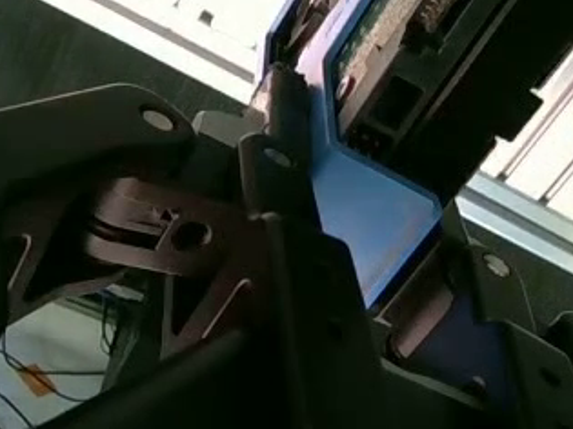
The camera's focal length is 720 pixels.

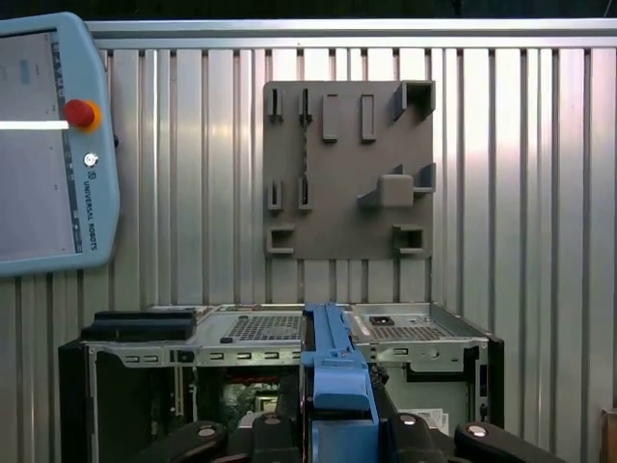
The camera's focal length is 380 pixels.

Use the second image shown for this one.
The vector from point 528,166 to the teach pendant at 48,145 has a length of 576mm.
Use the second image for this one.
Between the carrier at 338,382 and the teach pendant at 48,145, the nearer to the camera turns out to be the carrier.
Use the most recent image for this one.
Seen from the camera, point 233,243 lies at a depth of 472mm.
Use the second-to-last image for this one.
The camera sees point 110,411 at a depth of 69mm.
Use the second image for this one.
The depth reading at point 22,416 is 482mm.
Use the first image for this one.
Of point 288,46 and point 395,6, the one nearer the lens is point 395,6.
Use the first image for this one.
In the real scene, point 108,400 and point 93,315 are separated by 1394mm, point to point.
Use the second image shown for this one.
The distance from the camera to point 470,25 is 468mm.
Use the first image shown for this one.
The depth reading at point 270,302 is 85mm.
